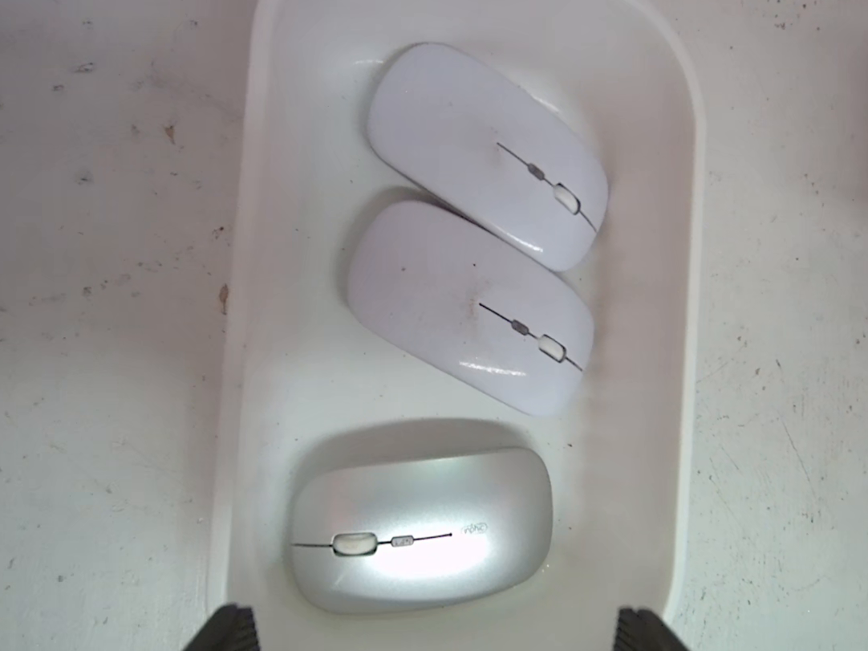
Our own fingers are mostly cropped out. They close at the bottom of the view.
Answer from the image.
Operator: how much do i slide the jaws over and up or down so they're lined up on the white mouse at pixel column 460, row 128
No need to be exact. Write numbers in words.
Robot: zero centimetres right / six centimetres up
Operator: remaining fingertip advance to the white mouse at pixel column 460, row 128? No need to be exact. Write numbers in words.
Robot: seventeen centimetres
